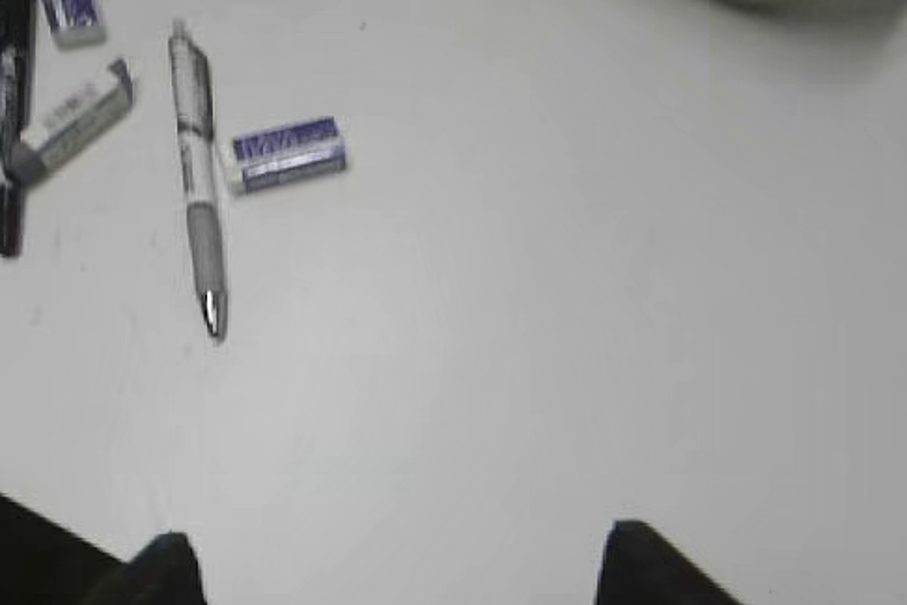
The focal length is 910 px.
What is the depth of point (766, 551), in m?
0.320
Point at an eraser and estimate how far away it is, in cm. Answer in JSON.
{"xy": [267, 159], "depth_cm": 35.7}
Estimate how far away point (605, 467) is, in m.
0.328
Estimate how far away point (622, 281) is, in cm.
35.2
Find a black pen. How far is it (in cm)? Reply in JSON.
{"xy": [19, 28], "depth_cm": 37.7}
